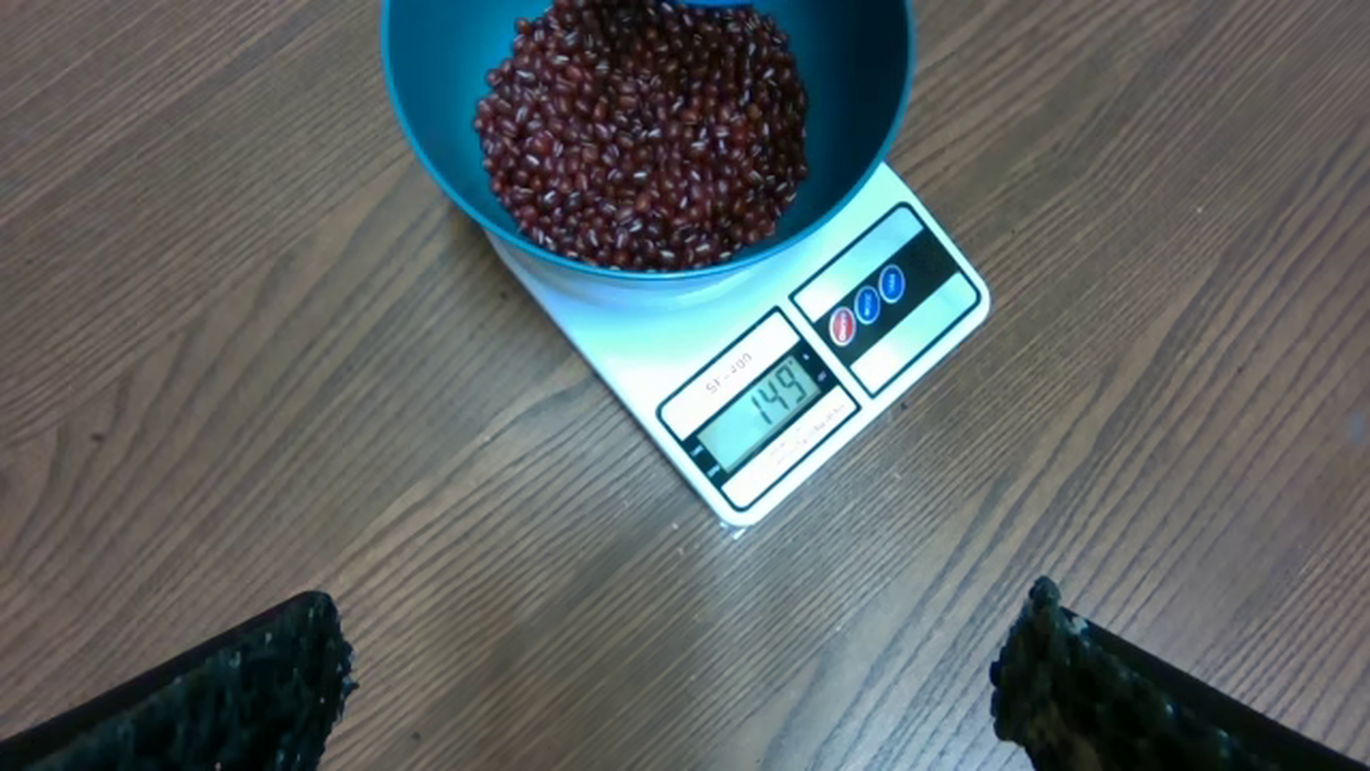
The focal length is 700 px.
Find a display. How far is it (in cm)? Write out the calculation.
Position in the image: (763, 410)
Edge pixels: (712, 453), (807, 373)
Size in pixels = sqrt((807 - 712)**2 + (453 - 373)**2) = 124 px
Actual size ~ 5.1 cm
Depth = focal length * actual size / size in pixels = 700 * 5.1 / 124 = 28.8 cm
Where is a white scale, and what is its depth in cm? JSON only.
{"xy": [754, 363], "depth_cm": 28.5}
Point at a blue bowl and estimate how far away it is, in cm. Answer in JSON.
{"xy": [444, 35], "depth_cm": 24.1}
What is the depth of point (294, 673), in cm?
8.4
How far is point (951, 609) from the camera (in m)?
0.293
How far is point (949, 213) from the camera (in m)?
0.321
